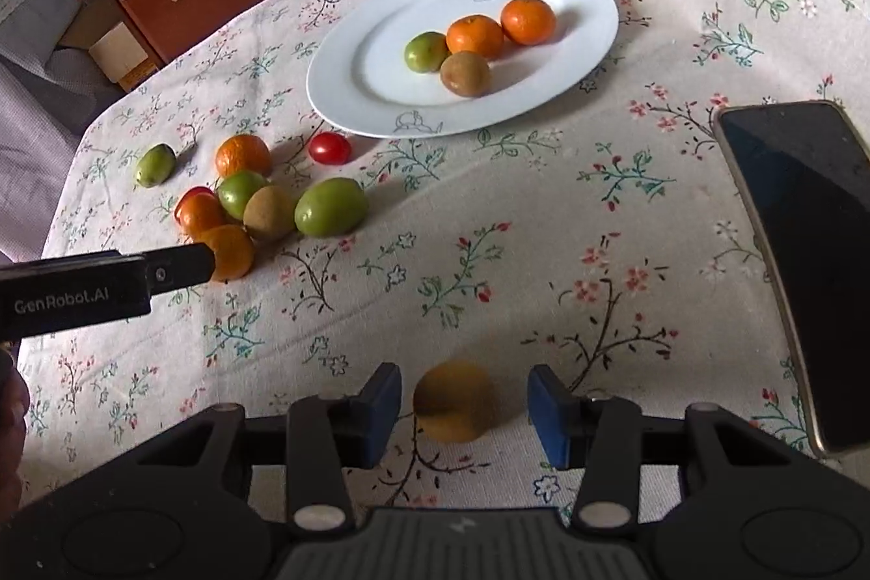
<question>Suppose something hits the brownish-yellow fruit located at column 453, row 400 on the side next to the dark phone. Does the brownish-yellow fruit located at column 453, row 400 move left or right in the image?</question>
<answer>left</answer>
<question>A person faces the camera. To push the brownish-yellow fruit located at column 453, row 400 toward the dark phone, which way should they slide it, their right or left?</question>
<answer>left</answer>
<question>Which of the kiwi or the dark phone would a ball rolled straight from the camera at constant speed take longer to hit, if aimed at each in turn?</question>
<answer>the kiwi</answer>
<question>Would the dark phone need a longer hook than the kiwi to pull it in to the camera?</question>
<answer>no</answer>
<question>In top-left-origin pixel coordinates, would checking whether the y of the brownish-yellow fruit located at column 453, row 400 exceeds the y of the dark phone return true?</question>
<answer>yes</answer>
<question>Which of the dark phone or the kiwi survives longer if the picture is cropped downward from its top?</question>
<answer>the dark phone</answer>
